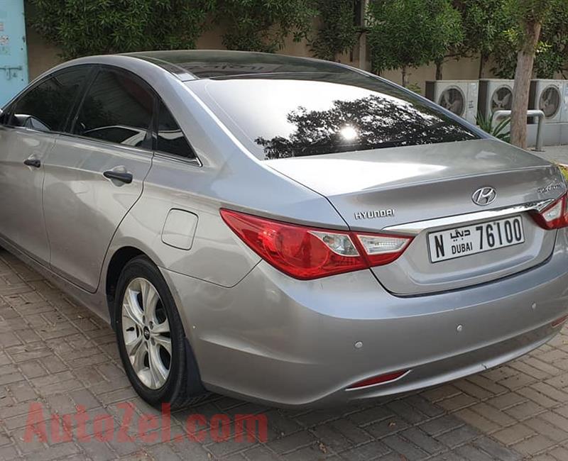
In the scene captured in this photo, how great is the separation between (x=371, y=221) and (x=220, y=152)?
723 millimetres

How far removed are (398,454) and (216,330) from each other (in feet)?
3.10

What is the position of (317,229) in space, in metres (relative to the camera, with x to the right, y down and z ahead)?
(0.12, 0.00, 2.33)

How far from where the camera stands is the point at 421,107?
3.50 meters

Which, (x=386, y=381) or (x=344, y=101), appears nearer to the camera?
(x=386, y=381)

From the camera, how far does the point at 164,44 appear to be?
9188 millimetres

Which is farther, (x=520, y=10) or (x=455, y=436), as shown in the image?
(x=520, y=10)

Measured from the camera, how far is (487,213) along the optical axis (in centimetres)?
261

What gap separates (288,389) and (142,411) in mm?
980

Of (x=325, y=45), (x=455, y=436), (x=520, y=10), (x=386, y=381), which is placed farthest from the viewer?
(x=325, y=45)

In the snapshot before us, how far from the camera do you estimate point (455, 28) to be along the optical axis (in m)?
11.1

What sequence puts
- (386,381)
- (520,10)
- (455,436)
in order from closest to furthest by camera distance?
1. (386,381)
2. (455,436)
3. (520,10)

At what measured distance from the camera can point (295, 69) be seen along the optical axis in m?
3.53

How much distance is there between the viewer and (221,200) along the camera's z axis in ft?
8.41

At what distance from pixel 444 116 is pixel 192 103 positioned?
1379 mm

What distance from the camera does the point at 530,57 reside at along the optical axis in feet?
25.9

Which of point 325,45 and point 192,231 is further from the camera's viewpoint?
point 325,45

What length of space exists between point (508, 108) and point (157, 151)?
38.2ft

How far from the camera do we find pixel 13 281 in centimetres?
484

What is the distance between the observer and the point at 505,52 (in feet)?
44.9

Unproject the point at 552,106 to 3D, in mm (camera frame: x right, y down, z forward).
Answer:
(5284, -2450, 13055)

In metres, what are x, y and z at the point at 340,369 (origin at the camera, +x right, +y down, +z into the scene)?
(0.20, 0.49, 2.35)

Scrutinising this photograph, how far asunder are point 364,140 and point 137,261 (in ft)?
3.78
